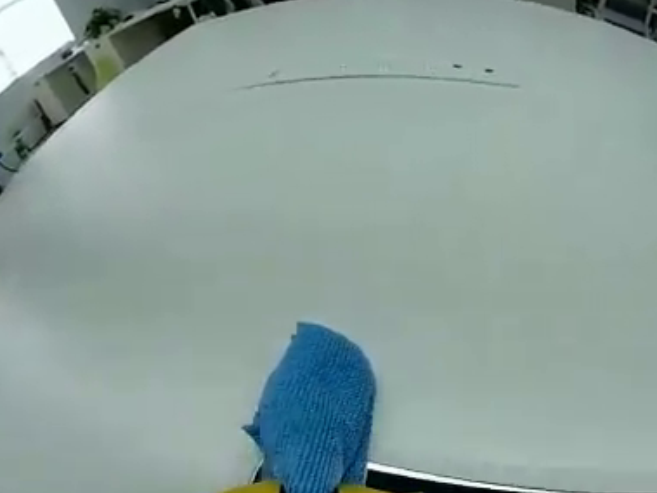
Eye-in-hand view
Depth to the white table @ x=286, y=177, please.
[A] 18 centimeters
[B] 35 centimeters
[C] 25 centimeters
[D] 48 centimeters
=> C
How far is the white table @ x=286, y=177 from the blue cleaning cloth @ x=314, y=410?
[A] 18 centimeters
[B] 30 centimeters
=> A
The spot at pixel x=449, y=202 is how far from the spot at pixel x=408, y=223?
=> 3 centimeters.
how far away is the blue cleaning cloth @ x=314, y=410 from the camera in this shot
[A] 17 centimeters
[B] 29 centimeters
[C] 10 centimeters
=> C
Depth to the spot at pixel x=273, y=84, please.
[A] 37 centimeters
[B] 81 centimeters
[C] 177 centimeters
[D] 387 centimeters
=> A
